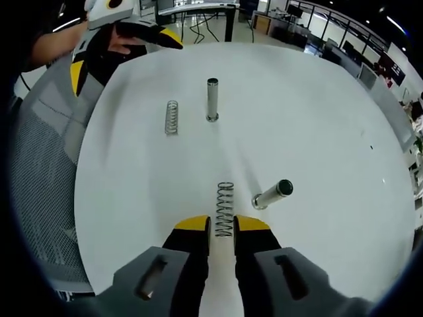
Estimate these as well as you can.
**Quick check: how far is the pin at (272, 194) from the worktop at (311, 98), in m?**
~0.249 m

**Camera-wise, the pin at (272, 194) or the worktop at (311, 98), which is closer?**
The pin

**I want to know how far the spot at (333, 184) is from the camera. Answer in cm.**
~13.6 cm

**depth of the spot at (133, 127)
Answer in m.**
~0.173 m

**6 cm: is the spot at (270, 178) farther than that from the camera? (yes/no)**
Yes

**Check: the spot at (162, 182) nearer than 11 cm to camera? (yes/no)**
No

